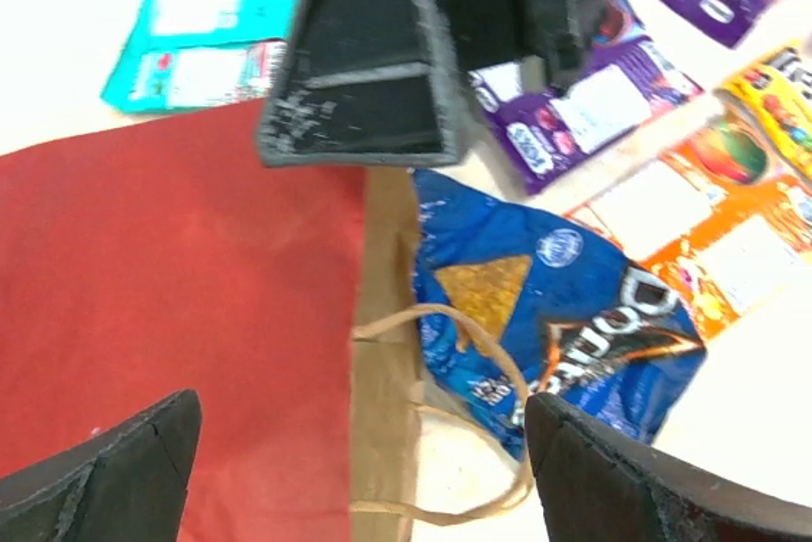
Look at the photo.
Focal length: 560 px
From the tips of the fingers, how far is it to the red paper bag at (142, 263)? Give it in cm. Digits only. 17.2
Given the gripper's current pointing direction, how far ahead of the fingertips is the blue bag at (592, 328)? Give it in cm. Digits only. 14.1
For alignment with the orange packet at (714, 216), would you move the gripper left or right? right
L/R offset to the blue bag at (592, 328) from the tips? Give it in cm. Digits only. Use signs: + is right. 13.8
Quick one: lateral offset from the jaws to the teal packet at (223, 58)? Give it in cm. Digits only. Use signs: + is right. -11.6
